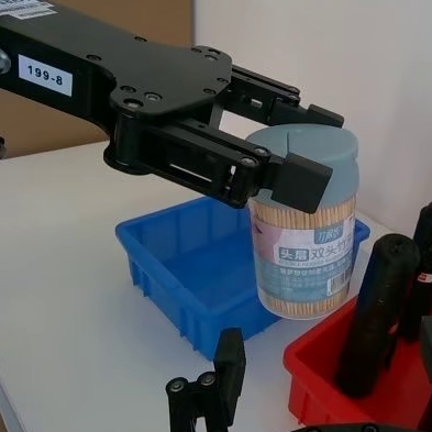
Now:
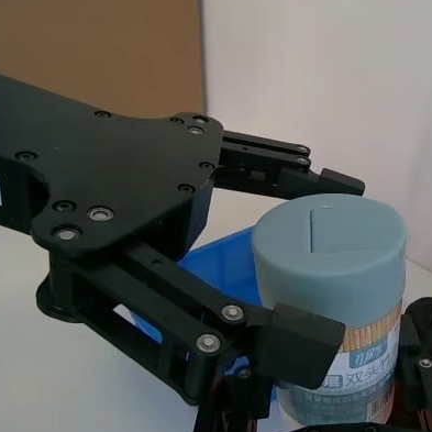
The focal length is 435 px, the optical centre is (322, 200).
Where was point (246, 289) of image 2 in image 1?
[231, 243]
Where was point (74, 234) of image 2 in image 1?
[137, 106]
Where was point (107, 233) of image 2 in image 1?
[159, 108]
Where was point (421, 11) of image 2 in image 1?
out of view
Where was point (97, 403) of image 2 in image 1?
[95, 332]
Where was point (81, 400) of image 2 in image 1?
[81, 329]
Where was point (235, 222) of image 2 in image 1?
hidden
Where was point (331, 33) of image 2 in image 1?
[318, 10]
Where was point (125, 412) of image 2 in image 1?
[122, 339]
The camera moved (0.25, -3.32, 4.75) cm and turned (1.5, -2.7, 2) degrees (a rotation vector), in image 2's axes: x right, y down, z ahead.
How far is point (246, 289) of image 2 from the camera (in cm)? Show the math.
Same point in image 1: (231, 243)
Lens distortion: small
Without the rotation = (231, 243) rotated by (-1.5, 2.7, -2) degrees = (254, 257)
Parallax in y = 257 - 289 = -32 px
Pixels from centre = 257 - 200 = 57 px
Depth = (focal length × move down - pixels from centre × move ahead) / parallax = (435 × (-3.32) - 57 × 4.75) / (-32) = (-1444.2 - 270.75) / (-32) = -1714.95 / (-32) = 53.6 cm
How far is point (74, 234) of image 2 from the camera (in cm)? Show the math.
Same point in image 1: (137, 106)
Lens distortion: small
Without the rotation = (137, 106) rotated by (-1.5, 2.7, -2) degrees = (159, 125)
Parallax in y = 125 - 234 = -109 px
Pixels from centre = 125 - 200 = -75 px
Depth = (focal length × move down - pixels from centre × move ahead) / parallax = (435 × (-3.32) - (-75) × 4.75) / (-109) = (-1444.2 - (-356.25)) / (-109) = -1087.95 / (-109) = 10.0 cm
